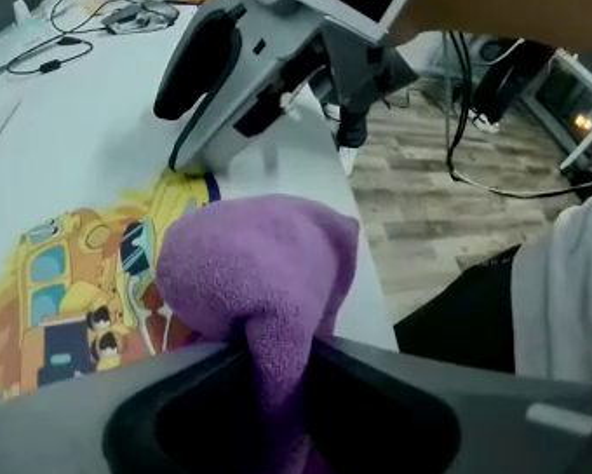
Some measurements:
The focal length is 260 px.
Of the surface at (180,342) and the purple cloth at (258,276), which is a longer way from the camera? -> The surface at (180,342) sits farther back.
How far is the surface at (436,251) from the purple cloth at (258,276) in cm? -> 124 centimeters
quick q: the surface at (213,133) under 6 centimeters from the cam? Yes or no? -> no
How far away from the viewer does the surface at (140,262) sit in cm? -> Roughly 13 centimeters from the viewpoint.
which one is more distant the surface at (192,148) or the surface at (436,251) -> It's the surface at (436,251).
